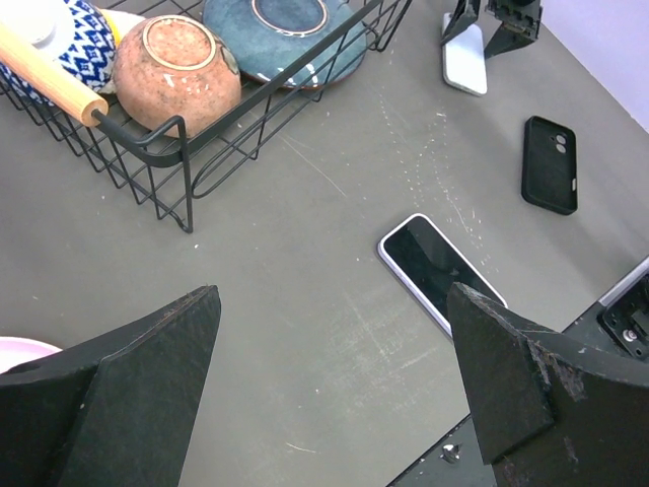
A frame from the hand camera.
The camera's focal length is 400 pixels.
If the robot's other arm moved the phone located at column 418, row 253 into line with this gripper, toward which side of the image would it move it?
Left.
Would the pink plate located at column 16, row 350 need to move right to be level horizontally with the gripper, the gripper staying put? (Y/N)
Y.
To drag the phone across to the pink plate located at column 16, row 350, does it go up or down in the image?
Down.
